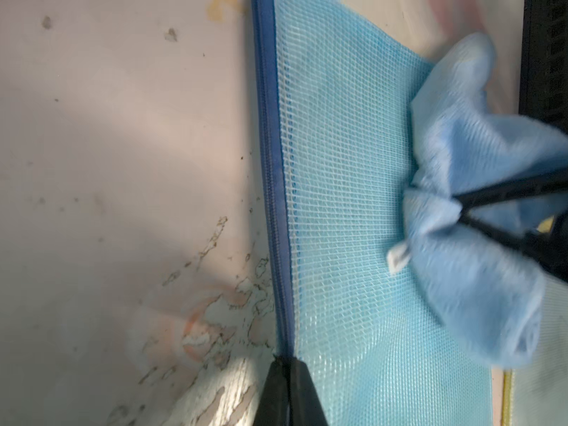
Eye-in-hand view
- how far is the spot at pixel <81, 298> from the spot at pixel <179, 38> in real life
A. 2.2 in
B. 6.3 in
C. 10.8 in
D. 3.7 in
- D.
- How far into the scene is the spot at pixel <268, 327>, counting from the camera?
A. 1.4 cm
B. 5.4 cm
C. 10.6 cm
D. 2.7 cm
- C.
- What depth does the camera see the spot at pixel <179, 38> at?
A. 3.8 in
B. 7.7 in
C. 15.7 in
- A.
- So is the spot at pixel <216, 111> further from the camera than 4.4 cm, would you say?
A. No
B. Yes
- B.
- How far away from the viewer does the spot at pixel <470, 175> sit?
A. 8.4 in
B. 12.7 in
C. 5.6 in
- C.
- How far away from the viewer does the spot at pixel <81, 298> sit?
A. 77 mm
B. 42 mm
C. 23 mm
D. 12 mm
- A.
